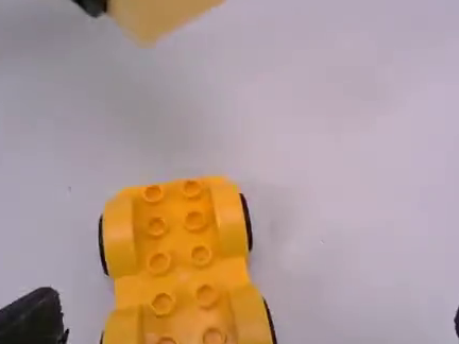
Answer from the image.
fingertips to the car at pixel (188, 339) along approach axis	3.4 cm
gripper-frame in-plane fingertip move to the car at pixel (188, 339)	left: 2.6 cm, down: 5.0 cm
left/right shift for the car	left: 2.6 cm
